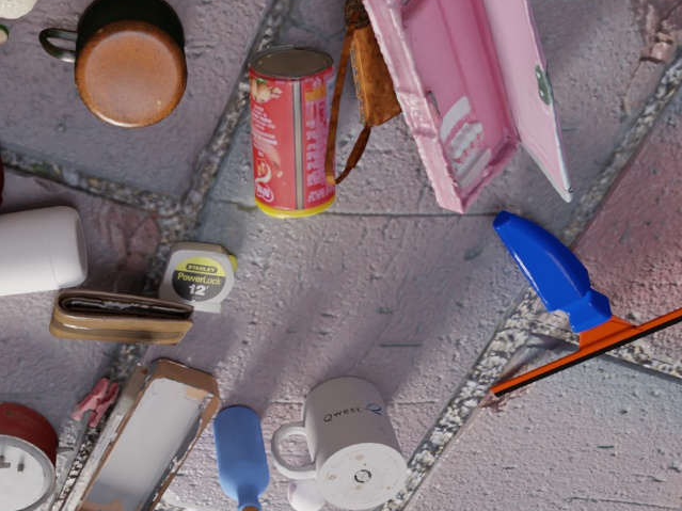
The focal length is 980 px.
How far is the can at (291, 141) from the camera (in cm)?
77.8
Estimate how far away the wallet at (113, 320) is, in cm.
85.9
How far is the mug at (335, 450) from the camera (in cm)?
93.6
